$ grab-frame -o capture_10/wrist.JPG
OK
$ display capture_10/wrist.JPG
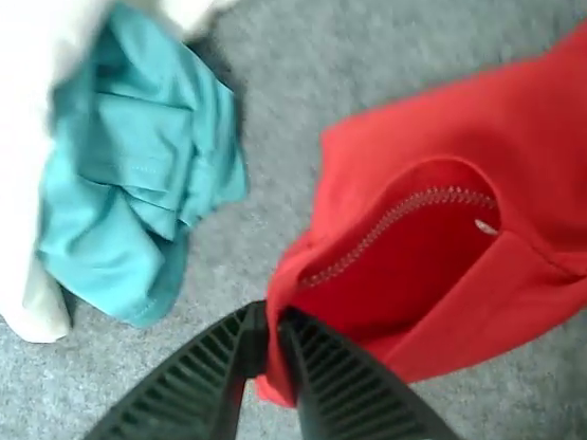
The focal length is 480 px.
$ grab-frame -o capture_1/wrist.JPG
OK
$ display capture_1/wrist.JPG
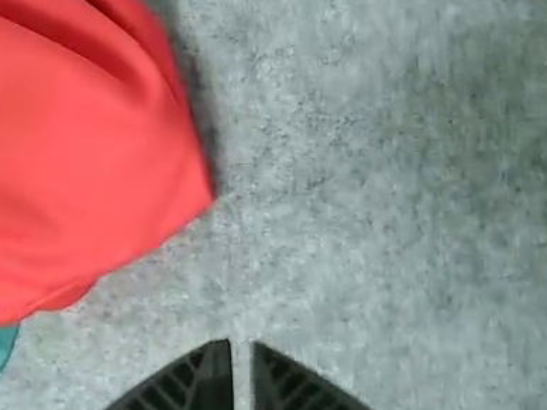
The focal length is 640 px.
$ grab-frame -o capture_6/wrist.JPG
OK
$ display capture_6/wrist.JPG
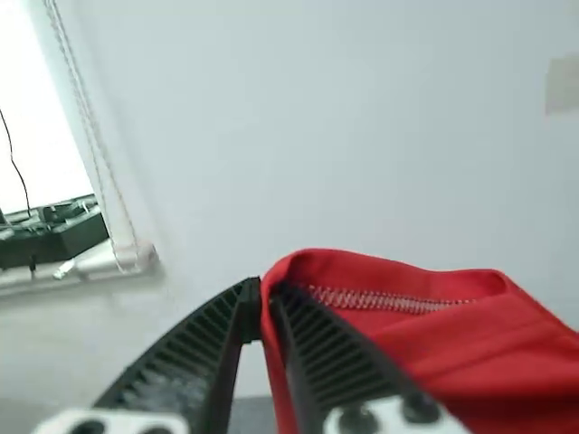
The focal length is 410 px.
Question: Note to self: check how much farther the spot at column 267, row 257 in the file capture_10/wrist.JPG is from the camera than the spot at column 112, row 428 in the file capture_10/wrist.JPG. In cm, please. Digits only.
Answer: 17.6

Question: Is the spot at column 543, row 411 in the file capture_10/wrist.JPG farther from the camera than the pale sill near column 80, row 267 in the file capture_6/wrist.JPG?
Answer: no

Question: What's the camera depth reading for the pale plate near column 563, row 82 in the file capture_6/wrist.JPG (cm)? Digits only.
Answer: 45.5

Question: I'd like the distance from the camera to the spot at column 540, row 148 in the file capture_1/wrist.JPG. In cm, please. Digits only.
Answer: 23.0

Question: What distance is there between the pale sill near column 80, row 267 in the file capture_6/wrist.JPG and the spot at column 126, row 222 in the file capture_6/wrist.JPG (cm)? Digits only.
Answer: 10.5

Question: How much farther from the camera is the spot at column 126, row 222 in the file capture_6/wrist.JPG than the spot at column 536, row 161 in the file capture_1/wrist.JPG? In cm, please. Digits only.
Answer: 36.3

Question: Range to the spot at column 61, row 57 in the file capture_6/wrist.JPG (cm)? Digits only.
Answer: 54.3

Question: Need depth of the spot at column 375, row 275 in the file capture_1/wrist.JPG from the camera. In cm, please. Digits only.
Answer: 23.6

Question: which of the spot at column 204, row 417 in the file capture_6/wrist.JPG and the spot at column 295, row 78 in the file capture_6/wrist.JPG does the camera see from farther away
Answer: spot at column 295, row 78 in the file capture_6/wrist.JPG

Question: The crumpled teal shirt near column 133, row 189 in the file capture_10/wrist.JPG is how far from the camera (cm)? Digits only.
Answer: 25.2

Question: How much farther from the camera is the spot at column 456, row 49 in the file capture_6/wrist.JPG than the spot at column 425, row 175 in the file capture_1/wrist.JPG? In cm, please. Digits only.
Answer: 23.2

